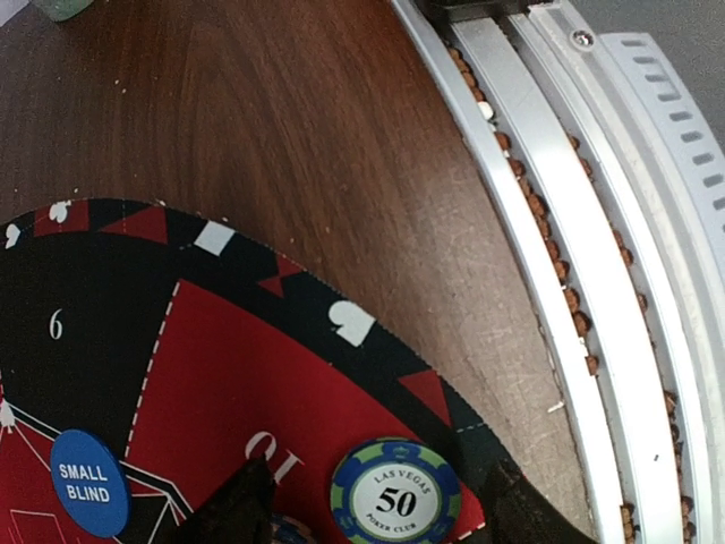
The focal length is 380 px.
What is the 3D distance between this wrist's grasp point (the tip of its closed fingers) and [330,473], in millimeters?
26

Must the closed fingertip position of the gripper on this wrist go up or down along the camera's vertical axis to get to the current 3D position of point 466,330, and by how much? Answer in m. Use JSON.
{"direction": "up", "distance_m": 0.038}

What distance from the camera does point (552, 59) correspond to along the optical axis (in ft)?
0.437

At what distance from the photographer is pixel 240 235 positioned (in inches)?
5.02

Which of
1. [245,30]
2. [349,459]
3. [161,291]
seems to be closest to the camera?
[349,459]

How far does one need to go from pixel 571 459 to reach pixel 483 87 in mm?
147

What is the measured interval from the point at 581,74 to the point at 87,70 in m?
0.258

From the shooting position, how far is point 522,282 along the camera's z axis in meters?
0.122

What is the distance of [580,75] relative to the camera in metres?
0.131

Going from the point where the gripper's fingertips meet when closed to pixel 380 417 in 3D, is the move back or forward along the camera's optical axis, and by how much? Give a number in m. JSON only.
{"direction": "forward", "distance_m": 0.022}

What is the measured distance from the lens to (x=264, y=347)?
12.1 cm

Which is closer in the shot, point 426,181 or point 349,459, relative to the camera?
point 349,459

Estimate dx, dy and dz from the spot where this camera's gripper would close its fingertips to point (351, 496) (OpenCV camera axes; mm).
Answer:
(-8, 12, 11)

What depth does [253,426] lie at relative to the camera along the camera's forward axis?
11.7 cm

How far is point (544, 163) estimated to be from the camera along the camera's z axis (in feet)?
0.418

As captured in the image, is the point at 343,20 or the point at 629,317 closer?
the point at 629,317

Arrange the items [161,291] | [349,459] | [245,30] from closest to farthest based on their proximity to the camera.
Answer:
[349,459] → [161,291] → [245,30]

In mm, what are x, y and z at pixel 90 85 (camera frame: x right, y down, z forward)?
(-156, -109, 151)

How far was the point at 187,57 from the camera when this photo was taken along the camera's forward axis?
147 millimetres

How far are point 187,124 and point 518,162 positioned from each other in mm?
136

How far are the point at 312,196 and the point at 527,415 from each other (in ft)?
0.346

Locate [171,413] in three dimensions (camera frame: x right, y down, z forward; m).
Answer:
(-0.073, 0.047, 0.119)

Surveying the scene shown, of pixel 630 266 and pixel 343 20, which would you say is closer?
pixel 630 266

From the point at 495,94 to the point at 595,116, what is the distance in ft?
0.142

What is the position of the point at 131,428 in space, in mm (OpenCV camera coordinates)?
(-92, 56, 119)

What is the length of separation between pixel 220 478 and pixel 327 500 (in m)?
0.039

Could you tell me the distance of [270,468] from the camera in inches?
4.49
